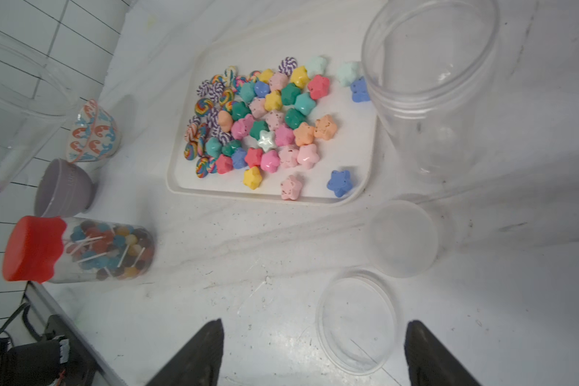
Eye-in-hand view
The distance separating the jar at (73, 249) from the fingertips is 33.1 centimetres.
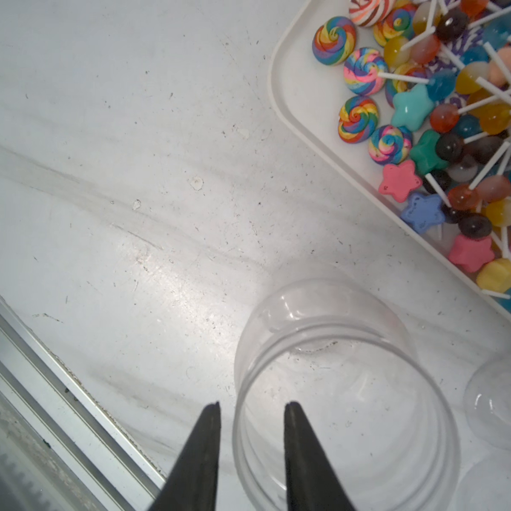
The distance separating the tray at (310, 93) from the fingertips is 18.3 centimetres.
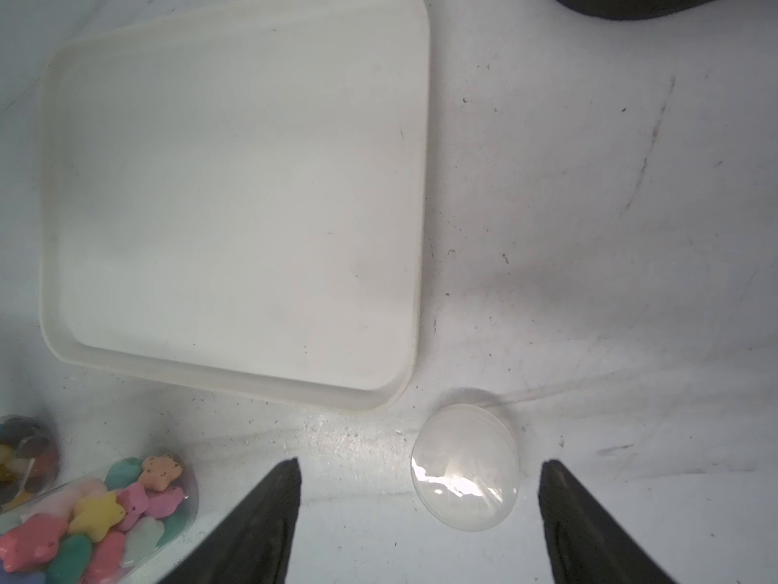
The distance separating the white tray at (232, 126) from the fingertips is 22.3 centimetres.
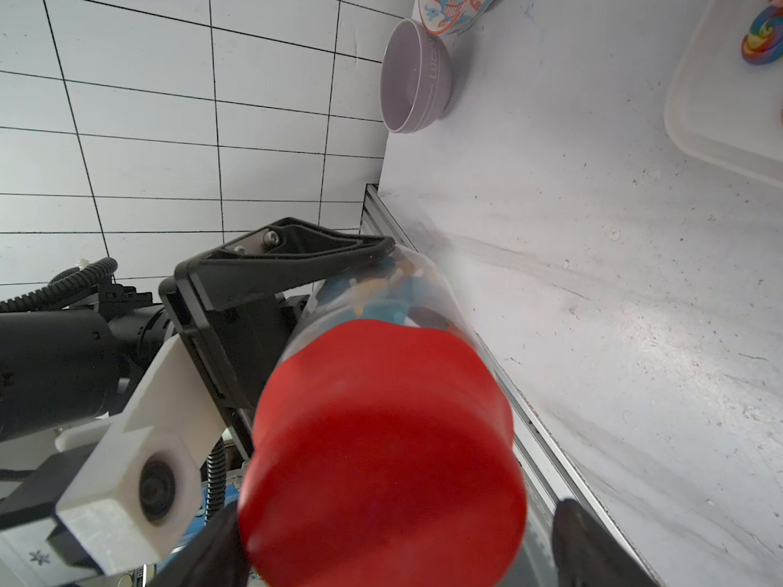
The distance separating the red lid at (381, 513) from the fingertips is 2.1 centimetres.
